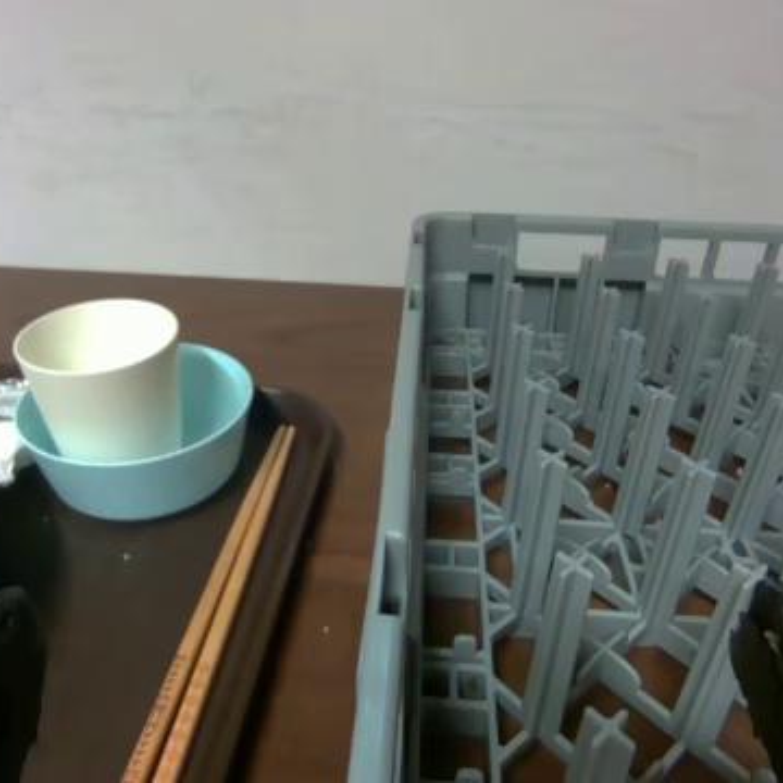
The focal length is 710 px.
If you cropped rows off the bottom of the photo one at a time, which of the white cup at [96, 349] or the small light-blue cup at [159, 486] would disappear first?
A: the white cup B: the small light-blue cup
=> B
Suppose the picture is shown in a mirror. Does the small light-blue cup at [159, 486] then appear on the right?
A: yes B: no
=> A
